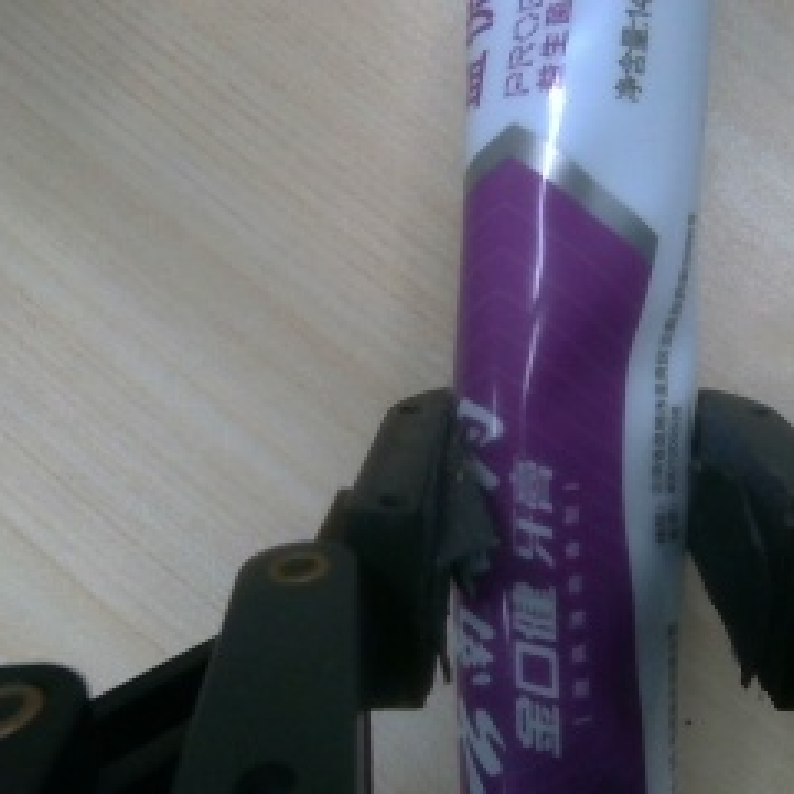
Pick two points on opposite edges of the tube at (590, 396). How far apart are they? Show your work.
Real span ≈ 2.8 cm
Edges: (457, 392), (692, 400)
Span in the image = √((692 − 457)² + (400 − 392)²) = 235 px
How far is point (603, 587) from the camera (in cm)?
8.2
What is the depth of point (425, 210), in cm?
12.3
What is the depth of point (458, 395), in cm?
8.8
